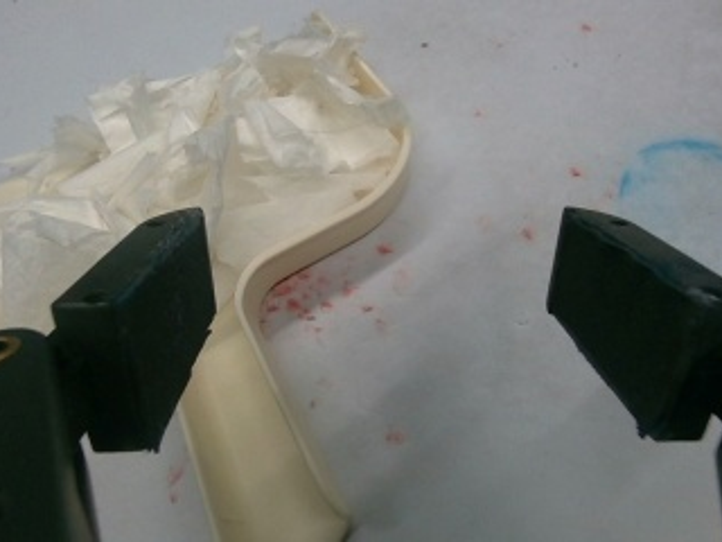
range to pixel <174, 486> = 133 millimeters
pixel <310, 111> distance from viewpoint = 162 millimeters
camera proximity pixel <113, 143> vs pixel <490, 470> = pixel <490, 470>
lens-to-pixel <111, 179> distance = 161 millimeters
